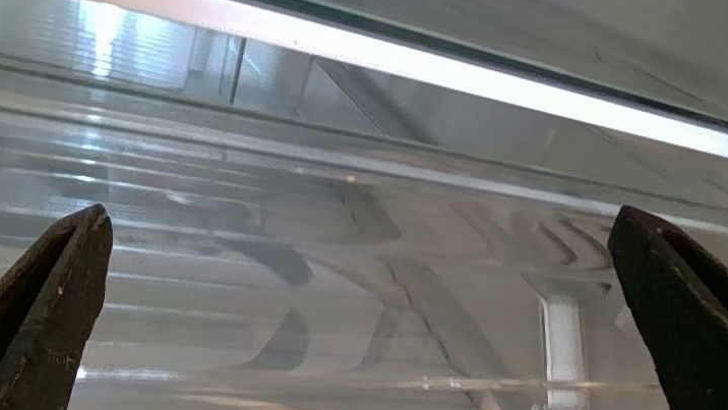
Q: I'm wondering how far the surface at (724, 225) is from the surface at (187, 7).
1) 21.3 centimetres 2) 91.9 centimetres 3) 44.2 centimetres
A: 1) 21.3 centimetres
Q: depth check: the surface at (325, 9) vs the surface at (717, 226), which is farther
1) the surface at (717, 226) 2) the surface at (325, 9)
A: 1) the surface at (717, 226)
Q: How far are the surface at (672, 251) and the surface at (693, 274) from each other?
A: 0.6 centimetres.
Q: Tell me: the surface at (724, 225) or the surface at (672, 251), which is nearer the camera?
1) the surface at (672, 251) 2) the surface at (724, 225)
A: 1) the surface at (672, 251)
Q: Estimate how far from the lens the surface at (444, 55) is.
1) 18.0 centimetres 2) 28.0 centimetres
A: 1) 18.0 centimetres
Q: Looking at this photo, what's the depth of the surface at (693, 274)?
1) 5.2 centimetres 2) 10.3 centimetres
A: 2) 10.3 centimetres
